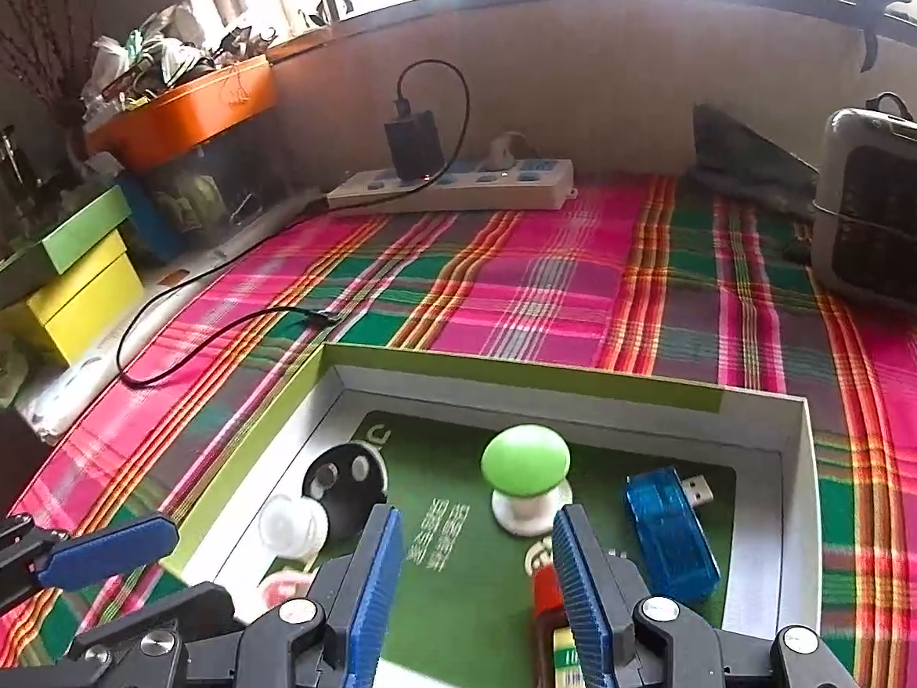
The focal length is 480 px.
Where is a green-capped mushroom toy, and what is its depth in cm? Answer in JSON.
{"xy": [525, 464], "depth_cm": 17.8}
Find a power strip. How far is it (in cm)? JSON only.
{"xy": [535, 184], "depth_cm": 39.8}
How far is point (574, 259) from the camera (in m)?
0.335
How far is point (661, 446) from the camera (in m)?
0.205
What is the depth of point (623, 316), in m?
0.281
